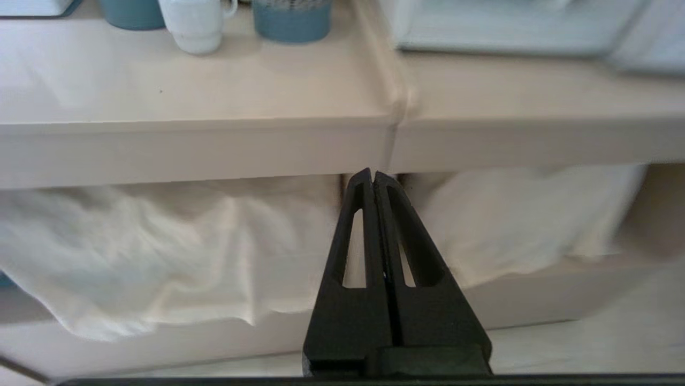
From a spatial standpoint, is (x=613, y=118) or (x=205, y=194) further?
(x=205, y=194)

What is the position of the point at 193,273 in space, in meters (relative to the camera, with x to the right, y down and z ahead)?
(-0.317, 0.162, 0.740)

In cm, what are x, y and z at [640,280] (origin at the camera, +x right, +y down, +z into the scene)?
(84.1, 23.5, 98.1)

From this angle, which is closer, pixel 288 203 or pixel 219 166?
pixel 219 166

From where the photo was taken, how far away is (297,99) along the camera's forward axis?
1.414 ft

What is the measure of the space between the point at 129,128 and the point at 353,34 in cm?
35.7

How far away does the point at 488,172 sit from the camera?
68.9cm

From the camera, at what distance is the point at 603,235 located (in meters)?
0.855

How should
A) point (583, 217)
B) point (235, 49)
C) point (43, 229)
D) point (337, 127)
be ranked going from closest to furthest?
1. point (337, 127)
2. point (235, 49)
3. point (43, 229)
4. point (583, 217)

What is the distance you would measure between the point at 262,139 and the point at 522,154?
371mm

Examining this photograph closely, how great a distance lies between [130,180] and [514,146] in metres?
0.524

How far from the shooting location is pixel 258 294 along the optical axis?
75.1 cm

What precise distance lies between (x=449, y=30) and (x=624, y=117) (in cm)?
26.7

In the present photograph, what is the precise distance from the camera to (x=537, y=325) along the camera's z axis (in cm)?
119.4

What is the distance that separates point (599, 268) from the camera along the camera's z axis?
901mm

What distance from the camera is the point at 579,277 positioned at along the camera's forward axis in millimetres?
914

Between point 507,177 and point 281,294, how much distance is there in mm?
537

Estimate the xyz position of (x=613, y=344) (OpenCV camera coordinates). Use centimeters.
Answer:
(91.9, 50.4, 118.2)

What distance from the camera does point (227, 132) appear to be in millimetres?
407

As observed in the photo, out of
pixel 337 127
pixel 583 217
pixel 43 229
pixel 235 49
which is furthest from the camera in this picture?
pixel 583 217

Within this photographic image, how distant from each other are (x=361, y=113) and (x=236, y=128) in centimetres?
14.8

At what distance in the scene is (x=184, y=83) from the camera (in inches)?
17.16

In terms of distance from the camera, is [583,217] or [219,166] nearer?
[219,166]
